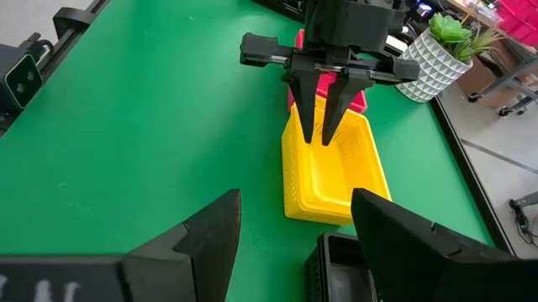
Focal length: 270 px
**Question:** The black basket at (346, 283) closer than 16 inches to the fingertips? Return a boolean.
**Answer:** true

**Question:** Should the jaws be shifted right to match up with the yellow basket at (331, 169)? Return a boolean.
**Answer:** true

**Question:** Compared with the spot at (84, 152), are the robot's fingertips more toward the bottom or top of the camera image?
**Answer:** bottom

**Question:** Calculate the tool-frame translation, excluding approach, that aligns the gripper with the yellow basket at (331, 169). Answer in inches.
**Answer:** right 3.0 inches, then down 4.1 inches

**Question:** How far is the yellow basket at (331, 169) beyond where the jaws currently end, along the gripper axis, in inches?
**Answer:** 10.3 inches

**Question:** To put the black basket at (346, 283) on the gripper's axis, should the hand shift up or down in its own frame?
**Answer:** down

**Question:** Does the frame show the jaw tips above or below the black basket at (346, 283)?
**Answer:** above

